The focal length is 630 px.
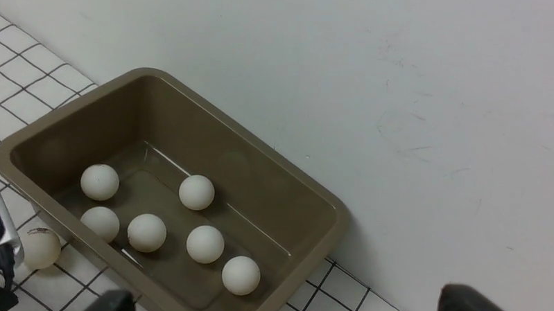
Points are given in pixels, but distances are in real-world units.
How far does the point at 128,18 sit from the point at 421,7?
13.92 inches

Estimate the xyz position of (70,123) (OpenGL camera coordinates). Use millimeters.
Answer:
(-214, 33, -650)

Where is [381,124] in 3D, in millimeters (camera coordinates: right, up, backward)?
(99, 30, -598)

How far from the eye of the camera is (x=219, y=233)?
0.671m

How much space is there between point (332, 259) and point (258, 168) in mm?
141

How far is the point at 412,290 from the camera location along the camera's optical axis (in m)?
0.684

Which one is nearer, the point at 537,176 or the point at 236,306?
the point at 537,176

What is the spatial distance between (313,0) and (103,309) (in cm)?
50.0

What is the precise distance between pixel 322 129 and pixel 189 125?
0.545 feet

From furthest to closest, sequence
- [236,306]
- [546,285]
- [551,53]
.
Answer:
[236,306], [546,285], [551,53]

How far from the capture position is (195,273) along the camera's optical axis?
0.661 m

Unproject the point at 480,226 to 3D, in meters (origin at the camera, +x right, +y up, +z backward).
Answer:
(0.191, -0.066, -0.593)

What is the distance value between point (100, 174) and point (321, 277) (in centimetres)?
26.9

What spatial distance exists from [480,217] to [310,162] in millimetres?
182

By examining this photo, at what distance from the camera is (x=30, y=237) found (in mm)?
601

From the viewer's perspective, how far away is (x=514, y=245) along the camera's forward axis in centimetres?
58.2

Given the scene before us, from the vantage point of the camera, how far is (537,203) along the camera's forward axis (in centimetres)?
54.8

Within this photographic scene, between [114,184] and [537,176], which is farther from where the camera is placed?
[114,184]

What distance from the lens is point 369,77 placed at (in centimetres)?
57.8

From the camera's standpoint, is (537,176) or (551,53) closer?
(551,53)

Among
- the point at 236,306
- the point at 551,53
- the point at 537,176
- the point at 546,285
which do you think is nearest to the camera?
the point at 551,53

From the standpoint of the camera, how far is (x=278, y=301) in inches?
22.26

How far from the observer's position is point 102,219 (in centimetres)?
63.5
